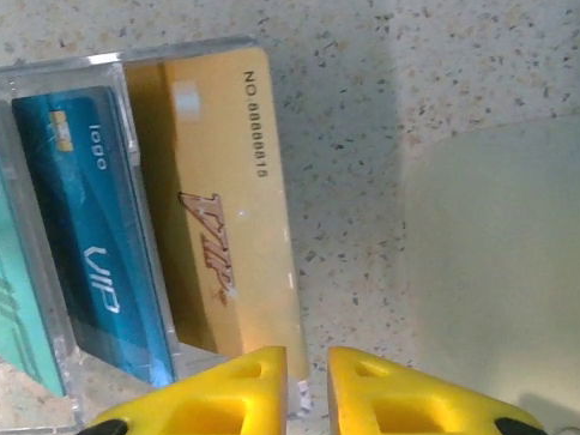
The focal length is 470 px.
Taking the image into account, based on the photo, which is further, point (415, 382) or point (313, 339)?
point (313, 339)

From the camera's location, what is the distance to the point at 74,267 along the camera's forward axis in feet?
0.477

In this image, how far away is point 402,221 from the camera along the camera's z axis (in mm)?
187

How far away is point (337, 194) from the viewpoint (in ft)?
0.596

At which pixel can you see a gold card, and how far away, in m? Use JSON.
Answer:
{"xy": [222, 215], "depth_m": 0.123}

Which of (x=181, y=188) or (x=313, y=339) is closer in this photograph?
(x=181, y=188)

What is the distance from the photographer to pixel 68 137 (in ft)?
0.410

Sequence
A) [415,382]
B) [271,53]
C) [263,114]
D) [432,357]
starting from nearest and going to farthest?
[415,382] < [263,114] < [271,53] < [432,357]

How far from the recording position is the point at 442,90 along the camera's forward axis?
0.174 metres

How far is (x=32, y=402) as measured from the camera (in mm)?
193

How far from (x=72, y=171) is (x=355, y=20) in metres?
0.107

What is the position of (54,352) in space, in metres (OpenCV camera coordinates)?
(-0.068, 0.039, 0.138)

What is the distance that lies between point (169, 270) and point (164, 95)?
53mm

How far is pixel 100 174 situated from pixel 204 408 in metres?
0.073

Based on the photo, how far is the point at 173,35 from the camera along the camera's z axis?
15.9 cm

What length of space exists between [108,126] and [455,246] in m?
0.114

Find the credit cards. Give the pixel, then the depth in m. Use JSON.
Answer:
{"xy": [96, 227], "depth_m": 0.130}

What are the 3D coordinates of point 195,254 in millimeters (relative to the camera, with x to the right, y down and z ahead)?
(-27, 10, 134)

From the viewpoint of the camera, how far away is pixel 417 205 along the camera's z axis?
0.179 m
